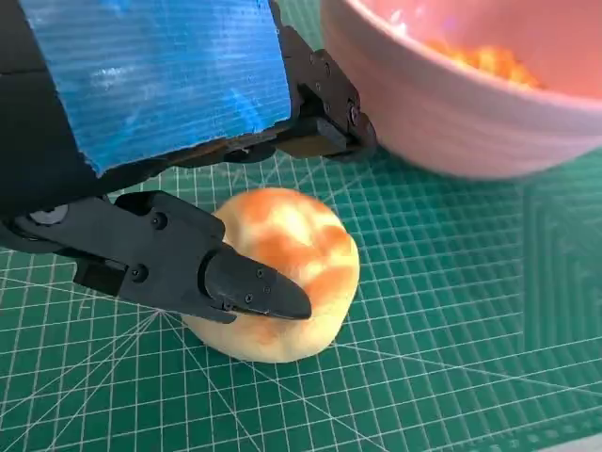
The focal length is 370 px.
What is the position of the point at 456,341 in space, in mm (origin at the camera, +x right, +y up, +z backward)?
(76, -55, -178)

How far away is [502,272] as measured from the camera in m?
0.202

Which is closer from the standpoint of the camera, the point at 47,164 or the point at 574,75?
the point at 47,164

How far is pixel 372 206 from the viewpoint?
0.214 meters

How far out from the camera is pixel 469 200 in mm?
226

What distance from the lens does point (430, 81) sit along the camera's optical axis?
139mm

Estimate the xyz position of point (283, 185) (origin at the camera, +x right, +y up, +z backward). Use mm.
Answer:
(-9, 25, -212)

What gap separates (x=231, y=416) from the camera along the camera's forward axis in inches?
5.84

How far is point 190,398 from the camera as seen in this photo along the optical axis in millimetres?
149

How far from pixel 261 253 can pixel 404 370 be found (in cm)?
9.1

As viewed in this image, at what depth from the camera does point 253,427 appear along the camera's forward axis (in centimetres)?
14.7

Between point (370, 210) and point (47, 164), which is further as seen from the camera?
point (370, 210)

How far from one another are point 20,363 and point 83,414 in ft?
0.112

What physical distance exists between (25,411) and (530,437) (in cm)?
20.7

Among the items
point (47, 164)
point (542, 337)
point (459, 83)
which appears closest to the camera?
point (47, 164)

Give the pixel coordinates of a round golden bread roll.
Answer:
(299, 243)

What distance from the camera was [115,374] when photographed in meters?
0.150

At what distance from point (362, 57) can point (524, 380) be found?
166 millimetres
